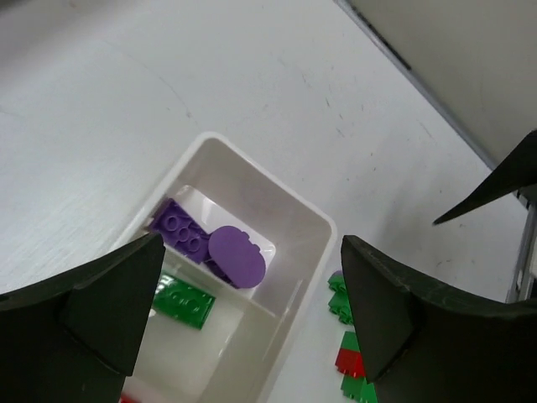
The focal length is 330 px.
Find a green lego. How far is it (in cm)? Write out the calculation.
Location: (178, 300)
Edges: (174, 317), (189, 284)
Span in the image = √((189 − 174)² + (317 − 284)²) = 36 px
True span ≈ 3.0 cm
Distance = focal length × true span / span in the image = 330 × 3.0 / 36 = 27.5 cm
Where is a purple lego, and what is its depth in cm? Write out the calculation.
Location: (237, 262)
Edges: (209, 240), (264, 274)
Span in the image = √((264 − 209)² + (274 − 240)²) = 65 px
True span ≈ 6.1 cm
Distance = focal length × true span / span in the image = 330 × 6.1 / 65 = 31.0 cm
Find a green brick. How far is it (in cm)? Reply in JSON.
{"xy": [349, 342], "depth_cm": 35.8}
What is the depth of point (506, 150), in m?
0.62
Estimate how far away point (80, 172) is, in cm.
29.7
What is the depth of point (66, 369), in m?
0.08
